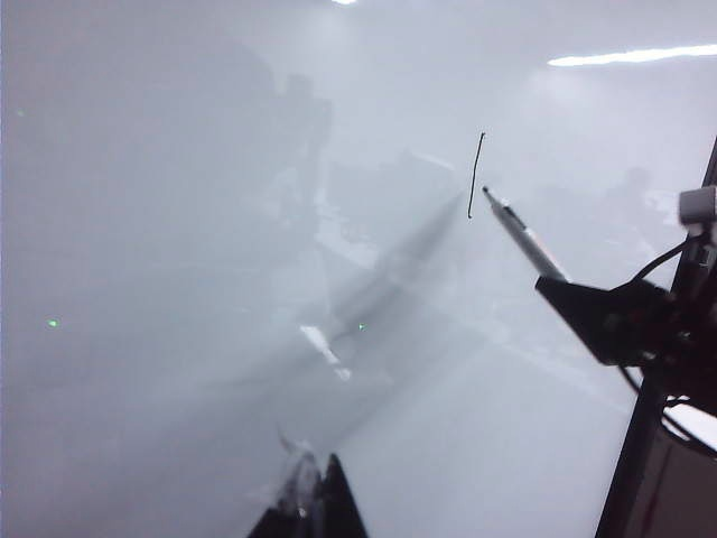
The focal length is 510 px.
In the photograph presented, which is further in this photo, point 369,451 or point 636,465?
point 636,465

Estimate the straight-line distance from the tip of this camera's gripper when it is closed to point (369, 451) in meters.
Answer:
0.314

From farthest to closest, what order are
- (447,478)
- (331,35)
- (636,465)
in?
1. (636,465)
2. (447,478)
3. (331,35)

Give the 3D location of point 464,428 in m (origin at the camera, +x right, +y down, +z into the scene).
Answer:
(0.086, 0.141, 0.453)

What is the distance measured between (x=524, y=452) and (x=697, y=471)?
1.220 metres

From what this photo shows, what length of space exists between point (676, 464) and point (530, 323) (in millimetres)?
1290

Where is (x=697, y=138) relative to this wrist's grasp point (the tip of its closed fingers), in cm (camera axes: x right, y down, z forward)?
(37.5, -18.4, 47.1)

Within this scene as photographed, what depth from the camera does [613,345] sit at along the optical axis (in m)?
0.344

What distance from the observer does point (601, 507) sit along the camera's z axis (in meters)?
0.628

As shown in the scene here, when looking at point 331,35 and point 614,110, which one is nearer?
point 331,35

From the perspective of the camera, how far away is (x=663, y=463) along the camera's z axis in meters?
1.439

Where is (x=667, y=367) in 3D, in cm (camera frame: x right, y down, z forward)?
(18.8, 6.1, 32.2)

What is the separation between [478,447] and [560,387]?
0.389 ft

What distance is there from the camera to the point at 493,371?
456mm

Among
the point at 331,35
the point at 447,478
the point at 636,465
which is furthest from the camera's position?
the point at 636,465

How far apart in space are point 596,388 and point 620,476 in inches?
7.20

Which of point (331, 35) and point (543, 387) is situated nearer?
point (331, 35)

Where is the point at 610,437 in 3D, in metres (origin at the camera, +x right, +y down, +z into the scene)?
(0.286, 0.198, 0.605)

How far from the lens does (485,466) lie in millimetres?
483

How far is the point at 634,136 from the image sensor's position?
19.93 inches

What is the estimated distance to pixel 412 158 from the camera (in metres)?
0.370

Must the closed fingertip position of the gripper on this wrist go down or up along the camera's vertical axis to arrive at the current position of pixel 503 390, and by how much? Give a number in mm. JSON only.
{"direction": "down", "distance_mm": 74}

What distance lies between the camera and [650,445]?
65.1 cm

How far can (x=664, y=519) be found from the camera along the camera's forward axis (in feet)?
4.762

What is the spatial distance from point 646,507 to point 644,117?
137.5 cm

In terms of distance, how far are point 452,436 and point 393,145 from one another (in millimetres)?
256
